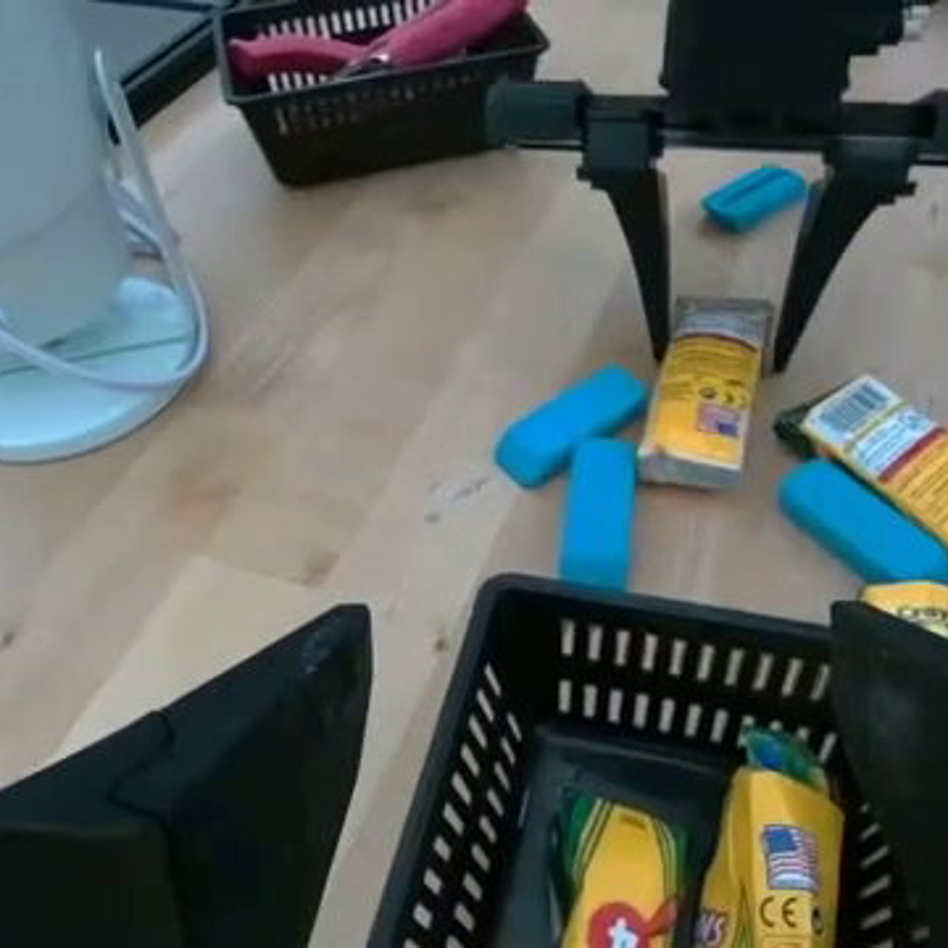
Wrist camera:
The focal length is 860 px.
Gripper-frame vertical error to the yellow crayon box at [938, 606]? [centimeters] down: 6.3 cm
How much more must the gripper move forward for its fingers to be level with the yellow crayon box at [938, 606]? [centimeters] about 12.4 cm
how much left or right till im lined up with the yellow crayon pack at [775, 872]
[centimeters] right: 4.7 cm
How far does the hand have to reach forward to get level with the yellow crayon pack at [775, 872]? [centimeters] about 5.0 cm
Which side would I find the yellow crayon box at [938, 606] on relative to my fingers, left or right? right
